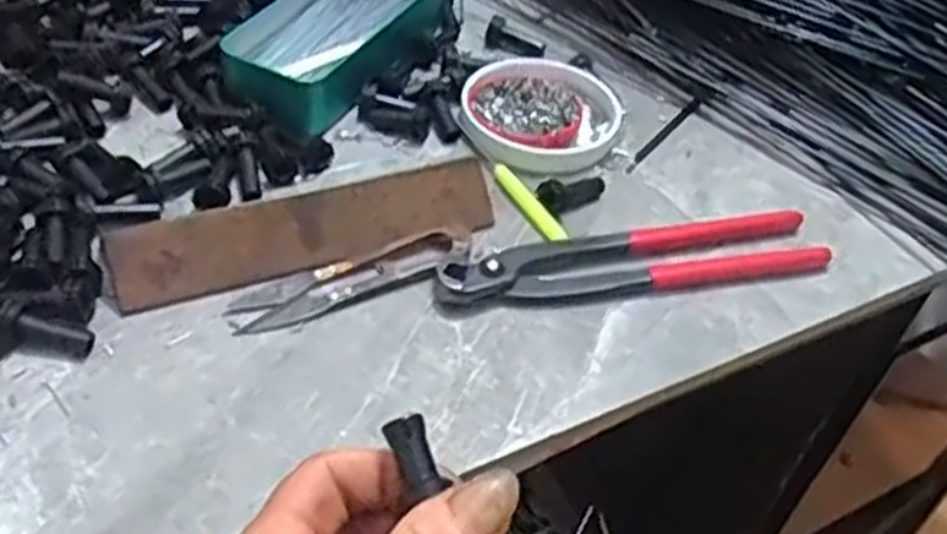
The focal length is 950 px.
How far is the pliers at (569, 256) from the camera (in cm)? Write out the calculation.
Opposite edges: (435, 299), (822, 248)
Real size across the line of sight ≈ 18.9 cm
Apparent size = √((822 − 435)² + (299 − 248)²) = 390 px
Depth = focal length × real size ÷ apparent size = 950 × 18.9 ÷ 390 = 46.0 cm
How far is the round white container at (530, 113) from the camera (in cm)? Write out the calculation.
Opposite edges: (457, 116), (624, 116)
Real size across the line of sight ≈ 9.7 cm
Apparent size = 624 − 457 = 167 px
Depth = focal length × real size ÷ apparent size = 950 × 9.7 ÷ 167 = 55.2 cm
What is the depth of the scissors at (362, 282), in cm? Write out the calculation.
Opposite edges: (228, 325), (471, 241)
Real size across the line of sight ≈ 12.0 cm
Apparent size = √((471 − 228)² + (325 − 241)²) = 257 px
Depth = focal length × real size ÷ apparent size = 950 × 12.0 ÷ 257 = 44.4 cm
